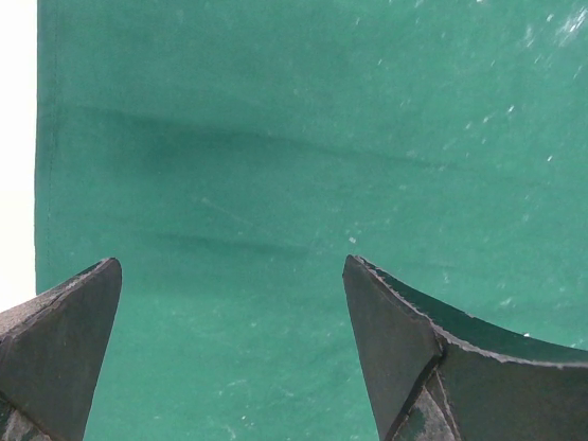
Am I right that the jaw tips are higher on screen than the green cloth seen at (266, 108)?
no

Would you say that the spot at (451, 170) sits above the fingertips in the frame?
yes

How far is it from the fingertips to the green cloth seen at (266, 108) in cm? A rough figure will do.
~8 centimeters

